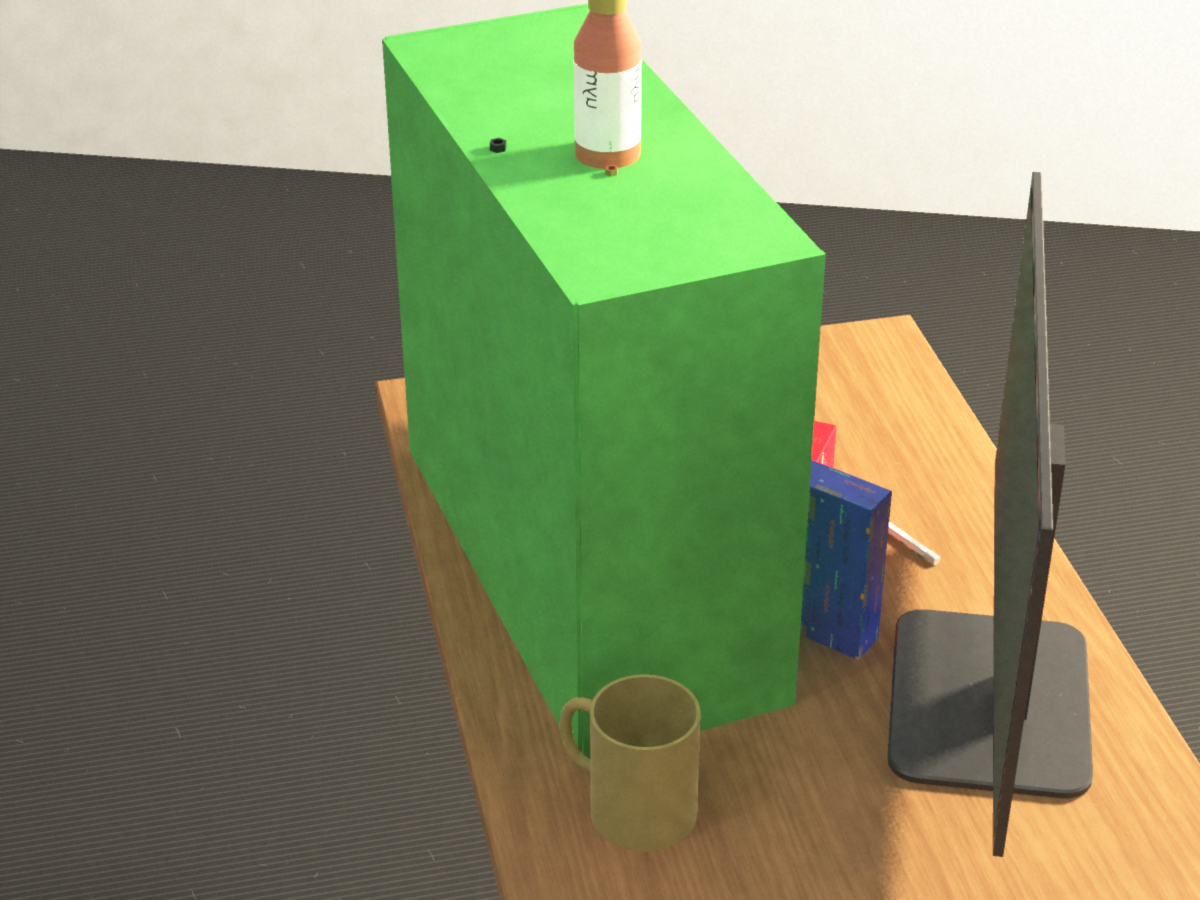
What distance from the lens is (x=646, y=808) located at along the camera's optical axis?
1.694 m

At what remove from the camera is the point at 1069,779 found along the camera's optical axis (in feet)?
5.817

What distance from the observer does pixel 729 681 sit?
1.815 meters

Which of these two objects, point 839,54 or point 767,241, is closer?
point 767,241

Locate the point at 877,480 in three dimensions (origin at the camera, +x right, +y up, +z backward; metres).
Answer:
(0.276, -0.030, -2.129)

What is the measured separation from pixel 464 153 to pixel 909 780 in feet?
2.082

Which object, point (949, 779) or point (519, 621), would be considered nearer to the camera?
point (949, 779)

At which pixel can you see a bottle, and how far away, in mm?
[607, 87], 1667 mm

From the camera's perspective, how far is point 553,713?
185.0 centimetres

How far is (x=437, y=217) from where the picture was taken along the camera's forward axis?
1859 mm

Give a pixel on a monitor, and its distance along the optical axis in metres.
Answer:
[961,644], 1.912 metres

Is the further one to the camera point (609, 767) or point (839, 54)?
point (839, 54)

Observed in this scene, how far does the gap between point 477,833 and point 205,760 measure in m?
0.425

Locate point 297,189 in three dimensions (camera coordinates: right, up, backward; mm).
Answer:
(-632, 544, -4468)

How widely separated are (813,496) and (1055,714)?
279 mm

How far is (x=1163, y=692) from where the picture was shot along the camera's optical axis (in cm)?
319.7

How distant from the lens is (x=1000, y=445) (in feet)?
6.392

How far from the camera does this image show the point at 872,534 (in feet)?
6.009

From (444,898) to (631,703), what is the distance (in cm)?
121.8
